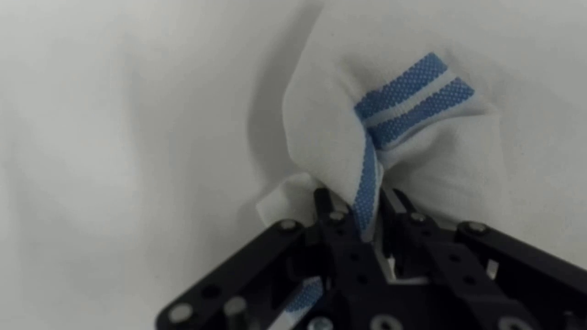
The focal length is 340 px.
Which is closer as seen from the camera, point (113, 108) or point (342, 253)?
point (342, 253)

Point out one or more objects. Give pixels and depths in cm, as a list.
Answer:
- towel [327, 123]: 16.0 cm

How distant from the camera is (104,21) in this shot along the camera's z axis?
159mm

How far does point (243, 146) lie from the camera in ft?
0.568

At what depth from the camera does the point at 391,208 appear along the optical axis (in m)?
0.140

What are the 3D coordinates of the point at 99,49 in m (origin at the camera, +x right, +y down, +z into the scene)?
(-0.094, -0.056, 0.162)

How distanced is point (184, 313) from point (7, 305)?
0.191m

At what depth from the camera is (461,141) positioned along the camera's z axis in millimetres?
153

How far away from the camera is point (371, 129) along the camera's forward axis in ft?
0.528

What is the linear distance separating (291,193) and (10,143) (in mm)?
148

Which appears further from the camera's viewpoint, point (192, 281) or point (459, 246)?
point (192, 281)

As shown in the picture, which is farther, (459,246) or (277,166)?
(277,166)

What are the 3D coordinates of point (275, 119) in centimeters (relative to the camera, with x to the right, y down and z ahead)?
(-1.0, -2.4, 17.0)

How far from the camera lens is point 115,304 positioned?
198 mm

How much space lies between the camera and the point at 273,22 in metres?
0.159

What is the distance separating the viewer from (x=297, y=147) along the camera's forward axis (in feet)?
0.545

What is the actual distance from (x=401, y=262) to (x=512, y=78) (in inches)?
4.23

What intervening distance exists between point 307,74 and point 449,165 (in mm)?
79
